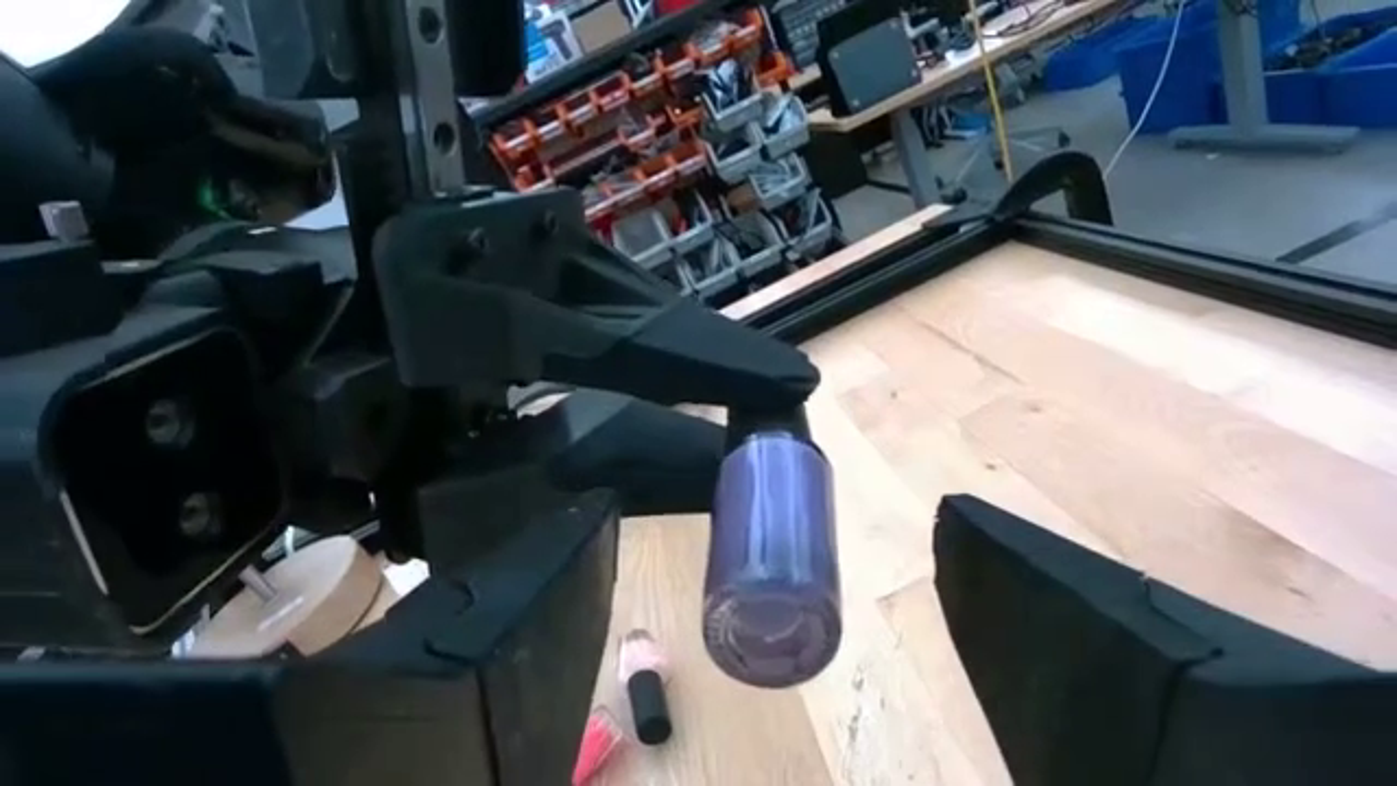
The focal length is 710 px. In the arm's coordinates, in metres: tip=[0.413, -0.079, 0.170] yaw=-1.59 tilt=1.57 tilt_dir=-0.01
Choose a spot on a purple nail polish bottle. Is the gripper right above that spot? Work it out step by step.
Purple nail polish bottle: at (773, 555)
Spot straight below the gripper: (769, 517)
Offset right in the image ≈ 0.001 m
Offset up in the image ≈ -0.022 m
Image right, in the arm's axes = (cos(yaw), sin(yaw)) = (cos(-1.59), sin(-1.59)) = (-0.019, -1.000)
Image up, in the arm's axes = (-sin(yaw), cos(yaw)) = (1.000, -0.019)
Move = offset right × image right + offset up × image up = 0.001 × (-0.019, -1.000) + (-0.022) × (1.000, -0.019) = (-0.022, -0.001) m
Goal = tip + move = (0.413, -0.079) + (-0.022, -0.001) = (0.391, -0.080) m
Distance to move = √((-0.022)² + (-0.001)²) = 0.022 m
Lined up (within 0.02 m)? 0.022 ≥ 0.02, so no
